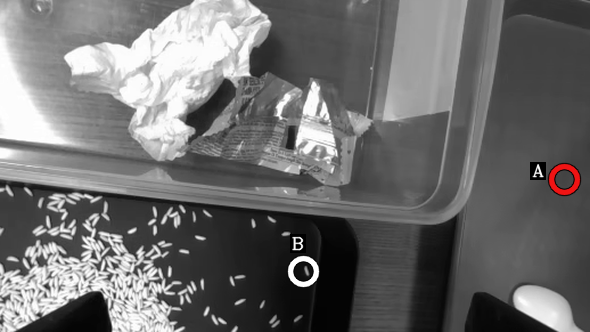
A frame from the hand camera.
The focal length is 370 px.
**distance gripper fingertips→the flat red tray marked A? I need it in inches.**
around 11.1 inches

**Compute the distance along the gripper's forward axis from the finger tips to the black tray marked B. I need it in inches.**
around 4.6 inches

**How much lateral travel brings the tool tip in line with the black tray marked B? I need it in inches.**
0.3 inches to the right

